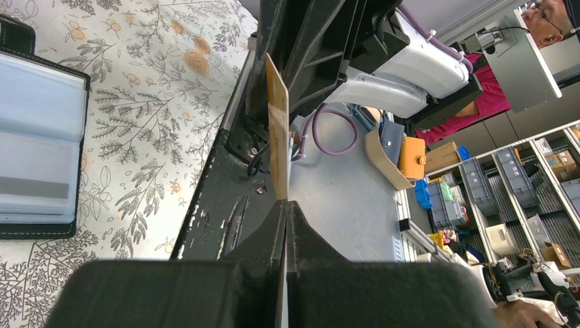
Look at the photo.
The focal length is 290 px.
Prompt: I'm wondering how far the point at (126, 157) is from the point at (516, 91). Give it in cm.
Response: Around 103.5 cm

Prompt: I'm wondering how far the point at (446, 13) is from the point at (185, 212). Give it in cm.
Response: Around 65.9 cm

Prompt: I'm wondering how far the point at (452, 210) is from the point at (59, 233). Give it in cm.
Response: Around 388.2 cm

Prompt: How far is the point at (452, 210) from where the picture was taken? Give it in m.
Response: Around 3.461 m

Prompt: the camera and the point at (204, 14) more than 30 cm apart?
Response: Yep

